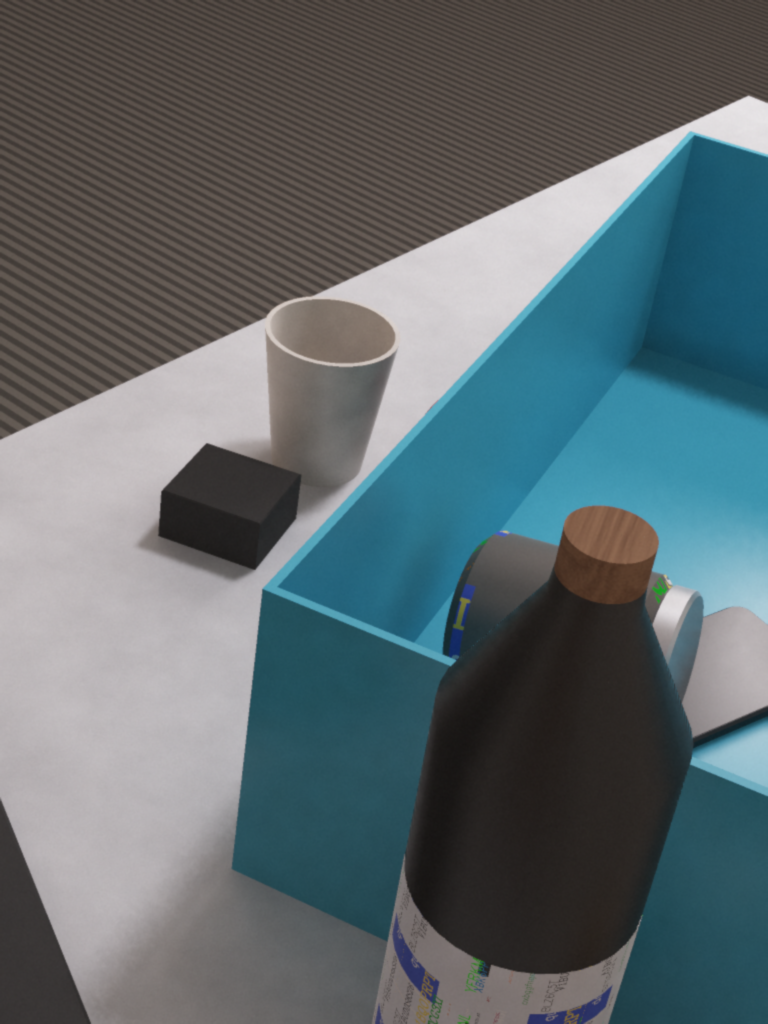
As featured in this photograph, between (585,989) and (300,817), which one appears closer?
(585,989)

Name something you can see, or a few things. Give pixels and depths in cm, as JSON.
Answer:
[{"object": "cup", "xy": [324, 394], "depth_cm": 103.1}]

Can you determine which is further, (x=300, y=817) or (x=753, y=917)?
(x=300, y=817)

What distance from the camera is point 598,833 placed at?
21.90 inches

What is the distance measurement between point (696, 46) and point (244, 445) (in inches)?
117.48

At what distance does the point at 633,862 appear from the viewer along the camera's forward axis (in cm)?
57.5

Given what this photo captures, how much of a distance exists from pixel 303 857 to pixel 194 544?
269 mm

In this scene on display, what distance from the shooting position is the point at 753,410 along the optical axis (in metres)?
1.22

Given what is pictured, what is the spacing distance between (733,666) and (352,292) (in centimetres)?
45.8

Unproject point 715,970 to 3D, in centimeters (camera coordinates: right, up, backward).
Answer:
(13.6, -18.9, -71.6)

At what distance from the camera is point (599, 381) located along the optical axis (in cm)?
117.7

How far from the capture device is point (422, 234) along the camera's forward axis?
2.91 metres

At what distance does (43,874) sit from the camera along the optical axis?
803 mm

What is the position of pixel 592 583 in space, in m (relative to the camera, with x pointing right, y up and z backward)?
(0.064, -0.022, -0.534)

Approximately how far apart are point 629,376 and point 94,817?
0.56m

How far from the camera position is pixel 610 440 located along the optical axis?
1.16 metres

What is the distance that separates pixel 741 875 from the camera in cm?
68.5

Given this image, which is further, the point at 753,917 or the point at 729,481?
the point at 729,481
